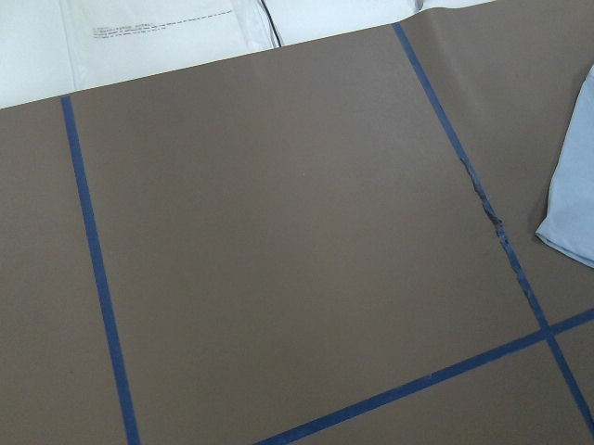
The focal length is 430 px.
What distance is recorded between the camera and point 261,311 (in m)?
0.41

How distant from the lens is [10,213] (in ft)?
1.38

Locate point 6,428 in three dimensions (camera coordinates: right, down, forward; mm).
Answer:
(-246, 173, 363)

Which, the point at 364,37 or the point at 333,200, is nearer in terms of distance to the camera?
the point at 333,200

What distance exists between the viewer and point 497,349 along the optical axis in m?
0.43

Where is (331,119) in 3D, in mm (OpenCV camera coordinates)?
(39, -121, 492)

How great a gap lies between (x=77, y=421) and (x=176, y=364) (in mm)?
93

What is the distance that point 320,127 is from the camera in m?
0.49

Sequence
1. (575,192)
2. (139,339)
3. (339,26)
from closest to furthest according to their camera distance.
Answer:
1. (139,339)
2. (575,192)
3. (339,26)

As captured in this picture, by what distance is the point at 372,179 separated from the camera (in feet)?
1.55

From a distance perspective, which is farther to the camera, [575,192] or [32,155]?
[575,192]

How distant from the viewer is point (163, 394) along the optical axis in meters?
0.38

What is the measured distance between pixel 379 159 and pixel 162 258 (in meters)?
0.25

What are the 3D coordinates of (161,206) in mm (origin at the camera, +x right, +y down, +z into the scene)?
(-138, -19, 439)

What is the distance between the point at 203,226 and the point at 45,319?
165 mm

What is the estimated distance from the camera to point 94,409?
14.74 inches

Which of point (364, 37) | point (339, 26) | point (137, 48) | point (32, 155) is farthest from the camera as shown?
point (339, 26)

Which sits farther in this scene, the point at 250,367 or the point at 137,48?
the point at 137,48

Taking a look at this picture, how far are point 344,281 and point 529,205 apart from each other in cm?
23.1

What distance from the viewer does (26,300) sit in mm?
397

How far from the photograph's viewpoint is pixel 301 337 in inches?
16.18

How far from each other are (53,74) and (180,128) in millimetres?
235

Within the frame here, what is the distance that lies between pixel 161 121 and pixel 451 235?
1.102 feet
